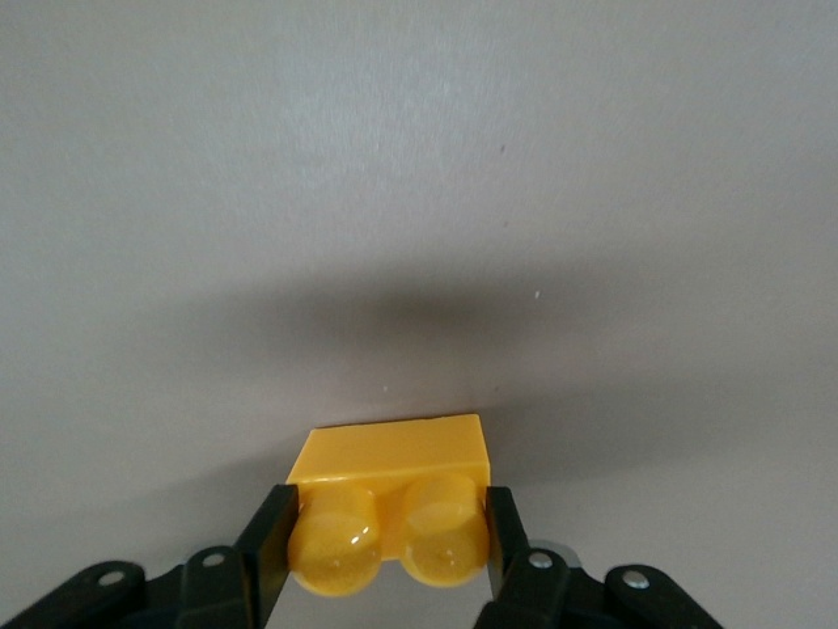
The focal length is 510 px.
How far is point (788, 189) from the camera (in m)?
0.179
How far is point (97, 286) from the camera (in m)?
0.175
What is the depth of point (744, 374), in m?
0.194
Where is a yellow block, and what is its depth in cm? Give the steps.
Position in the image: (394, 490)
Edges: (300, 513), (484, 498)
Size in pixels = sqrt((484 - 300)^2 + (513 - 498)^2) = 185 px
True size ≈ 5.4 cm
Depth = focal length * true size / size in pixels = 510 * 5.4 / 185 = 14.9 cm
